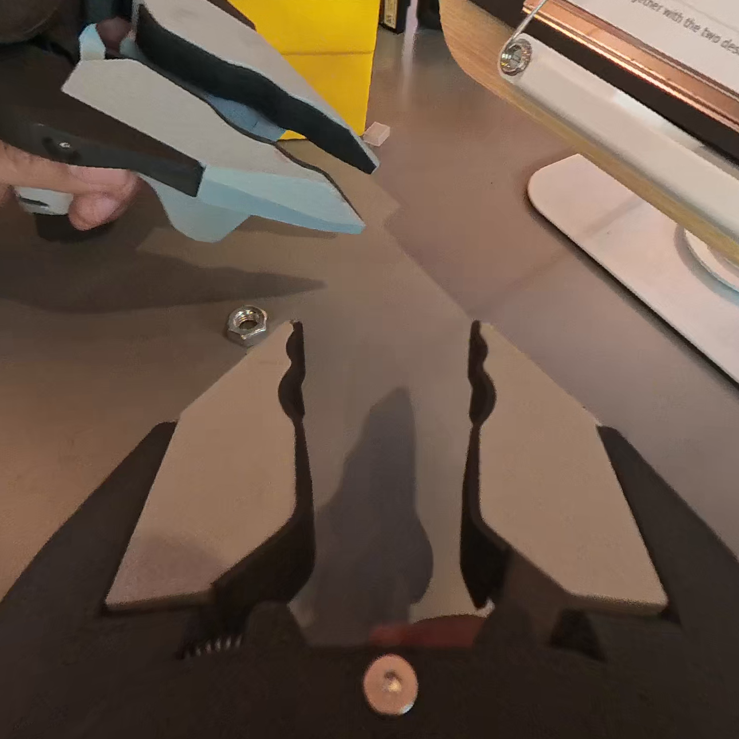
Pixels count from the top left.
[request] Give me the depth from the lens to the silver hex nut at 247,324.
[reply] 21.4 centimetres
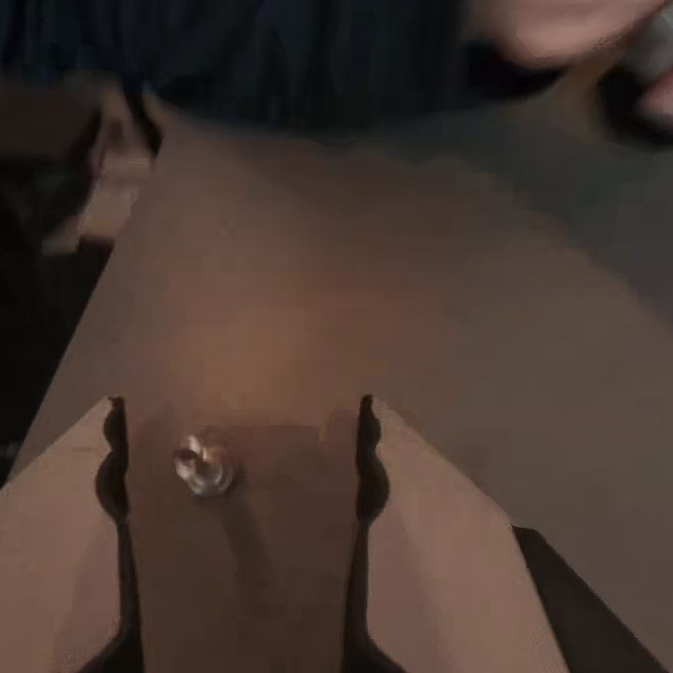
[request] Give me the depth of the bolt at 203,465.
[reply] 18.0 centimetres
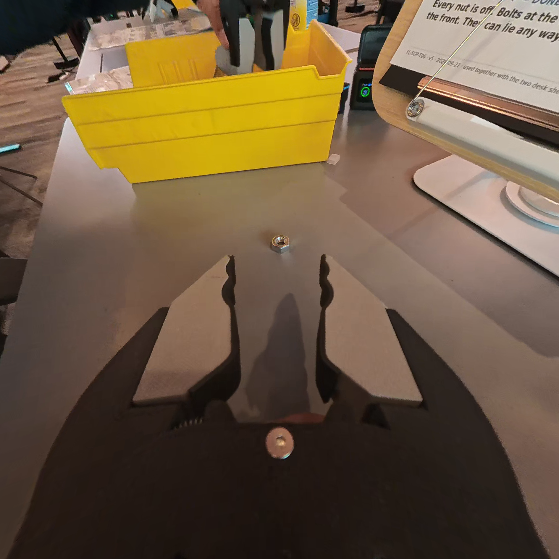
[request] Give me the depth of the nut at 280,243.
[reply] 23.6 centimetres
